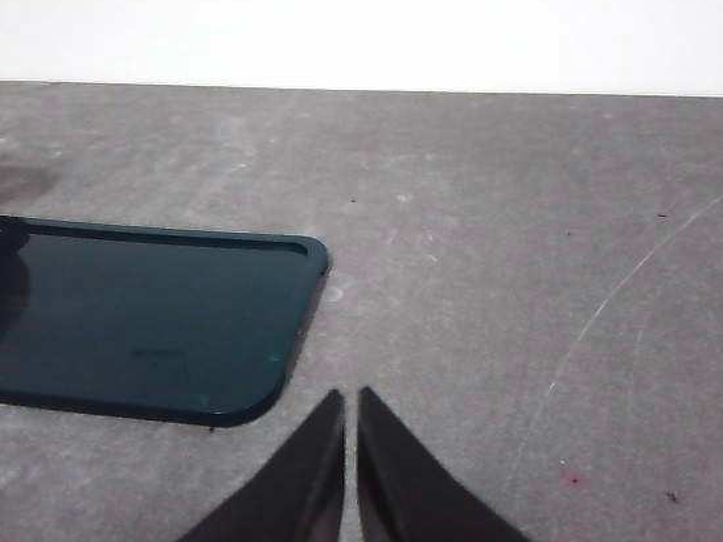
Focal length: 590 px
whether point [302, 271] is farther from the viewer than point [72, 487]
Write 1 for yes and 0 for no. 1
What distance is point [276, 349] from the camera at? About 31.2 cm.
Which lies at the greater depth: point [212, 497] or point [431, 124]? Point [431, 124], it's more distant.
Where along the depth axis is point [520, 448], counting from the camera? Its depth is about 26.4 cm.
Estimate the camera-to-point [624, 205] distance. Its depth is about 44.9 cm.
